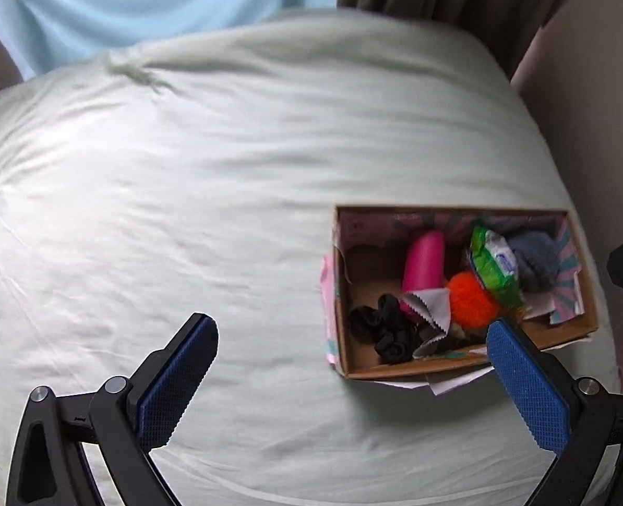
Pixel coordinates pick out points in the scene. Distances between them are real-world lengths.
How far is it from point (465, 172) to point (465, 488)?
0.47 m

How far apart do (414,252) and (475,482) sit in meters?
0.32

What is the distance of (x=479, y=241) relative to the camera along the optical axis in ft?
1.11

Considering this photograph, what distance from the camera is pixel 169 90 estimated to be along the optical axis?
51.2cm

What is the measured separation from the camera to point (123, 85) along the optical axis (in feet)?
1.72

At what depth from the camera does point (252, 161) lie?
46.2 cm

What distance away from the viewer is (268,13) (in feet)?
2.50

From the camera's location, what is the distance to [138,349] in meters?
0.37

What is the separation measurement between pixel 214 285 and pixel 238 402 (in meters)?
0.15

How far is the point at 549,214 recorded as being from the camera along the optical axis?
32.6 cm

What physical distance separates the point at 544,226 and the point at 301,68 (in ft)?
1.59

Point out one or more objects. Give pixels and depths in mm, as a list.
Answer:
- pink cylinder (424, 265): 335 mm
- black scrunchie (385, 327): 353 mm
- open box (463, 361): 270 mm
- orange pom-pom (471, 304): 324 mm
- green packet (494, 267): 315 mm

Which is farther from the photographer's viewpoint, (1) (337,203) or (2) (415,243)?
(1) (337,203)

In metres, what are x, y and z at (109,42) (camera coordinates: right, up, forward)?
(-0.686, 0.645, 0.717)

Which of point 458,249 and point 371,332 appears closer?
point 371,332

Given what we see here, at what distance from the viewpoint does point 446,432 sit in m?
0.33

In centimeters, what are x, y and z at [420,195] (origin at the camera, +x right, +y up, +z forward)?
(15.8, 8.4, 44.4)

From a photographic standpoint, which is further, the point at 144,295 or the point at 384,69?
the point at 384,69
